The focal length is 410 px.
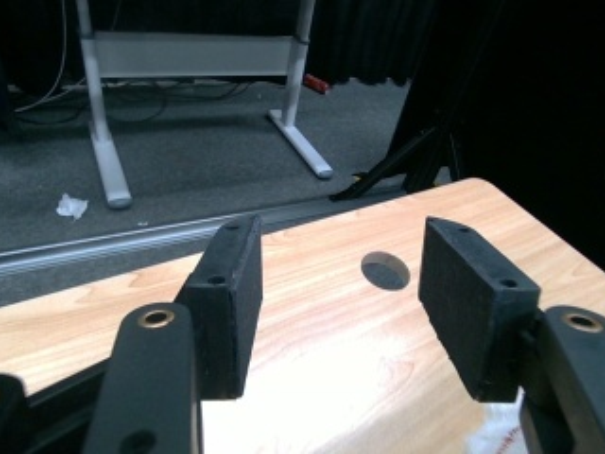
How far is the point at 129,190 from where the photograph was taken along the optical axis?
1340mm

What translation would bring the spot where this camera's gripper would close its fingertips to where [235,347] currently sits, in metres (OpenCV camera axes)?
(-0.022, 0.015, -0.037)

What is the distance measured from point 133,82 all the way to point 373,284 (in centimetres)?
179.7

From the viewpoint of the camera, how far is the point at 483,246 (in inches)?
3.39

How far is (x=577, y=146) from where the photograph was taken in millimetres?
1084

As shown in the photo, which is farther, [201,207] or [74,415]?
[201,207]

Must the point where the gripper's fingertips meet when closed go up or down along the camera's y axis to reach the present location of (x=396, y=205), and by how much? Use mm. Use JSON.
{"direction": "up", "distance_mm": 33}

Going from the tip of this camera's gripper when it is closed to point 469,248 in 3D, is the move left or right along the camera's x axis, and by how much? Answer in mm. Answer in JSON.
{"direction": "right", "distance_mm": 25}

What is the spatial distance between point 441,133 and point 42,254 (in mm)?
1245

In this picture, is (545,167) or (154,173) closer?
(545,167)

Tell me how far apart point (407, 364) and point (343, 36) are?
6.882 ft

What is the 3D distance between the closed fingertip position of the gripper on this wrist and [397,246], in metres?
0.330

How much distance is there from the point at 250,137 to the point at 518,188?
101.8 cm

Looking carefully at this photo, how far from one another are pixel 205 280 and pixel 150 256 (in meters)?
1.162

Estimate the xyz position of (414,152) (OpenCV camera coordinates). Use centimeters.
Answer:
(38.5, -25.5, 140.5)

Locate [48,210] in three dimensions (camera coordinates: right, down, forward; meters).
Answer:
(-0.751, -0.047, 1.207)

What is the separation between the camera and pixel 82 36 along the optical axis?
4.002ft

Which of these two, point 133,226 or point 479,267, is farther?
point 133,226

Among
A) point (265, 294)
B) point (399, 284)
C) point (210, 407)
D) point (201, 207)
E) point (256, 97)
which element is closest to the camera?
point (210, 407)

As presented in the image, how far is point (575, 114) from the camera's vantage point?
1.090 metres

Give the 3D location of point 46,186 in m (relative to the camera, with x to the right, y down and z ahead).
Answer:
(-0.803, -0.127, 1.280)

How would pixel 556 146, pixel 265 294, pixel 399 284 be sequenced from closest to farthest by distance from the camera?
1. pixel 265 294
2. pixel 399 284
3. pixel 556 146

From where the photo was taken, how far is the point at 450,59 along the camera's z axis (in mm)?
1286

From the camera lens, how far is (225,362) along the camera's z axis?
3.03 inches

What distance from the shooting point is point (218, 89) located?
76.89 inches

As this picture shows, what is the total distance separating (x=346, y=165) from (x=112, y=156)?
0.882 metres

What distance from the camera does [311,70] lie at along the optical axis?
2.164 metres
